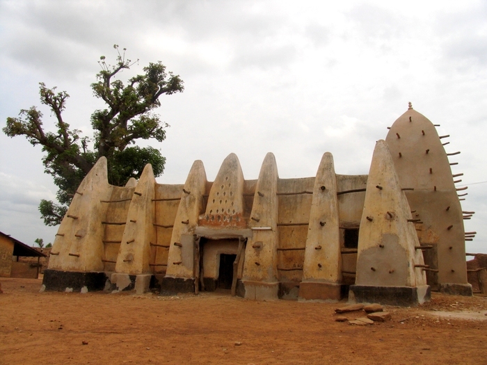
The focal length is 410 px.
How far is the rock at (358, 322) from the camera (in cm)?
818.0
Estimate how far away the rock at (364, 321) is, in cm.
826.6
